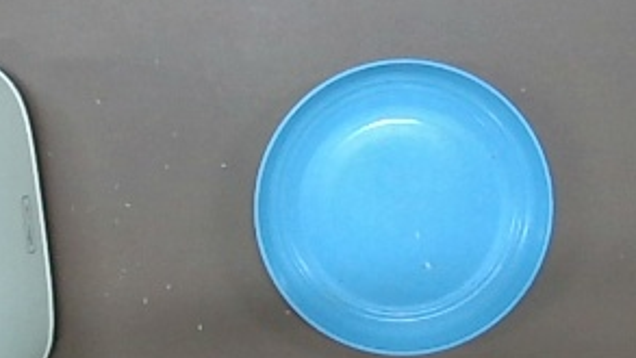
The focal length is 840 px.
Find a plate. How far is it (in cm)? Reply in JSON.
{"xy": [404, 207], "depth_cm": 57.5}
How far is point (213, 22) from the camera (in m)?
0.58
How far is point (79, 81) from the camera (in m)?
0.58
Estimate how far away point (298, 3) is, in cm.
57.5
